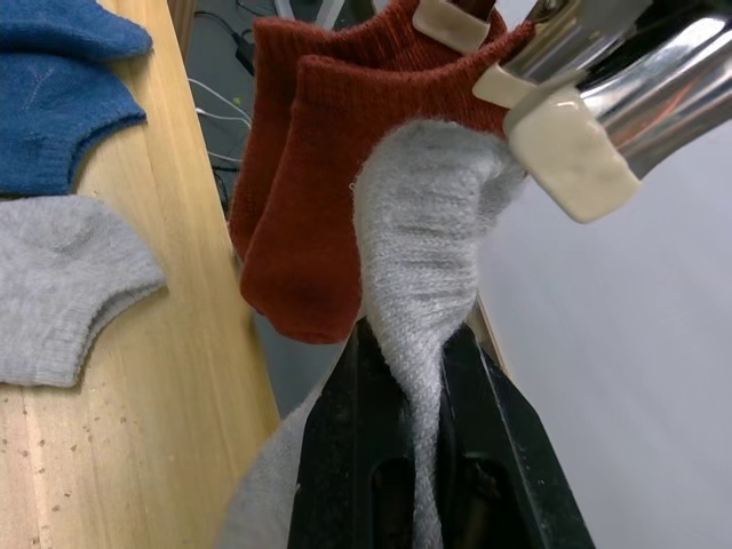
Input: Point to a light grey sock, then give the depth in cm. Write "unknown" for anything that's not in the picture.
Output: column 428, row 228, 6.9 centimeters
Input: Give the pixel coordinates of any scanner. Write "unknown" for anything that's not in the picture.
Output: unknown
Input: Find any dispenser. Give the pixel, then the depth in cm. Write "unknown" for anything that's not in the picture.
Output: unknown
Input: Quick one: depth of the surface at column 501, row 166?
Output: Looks like 7.0 centimeters.
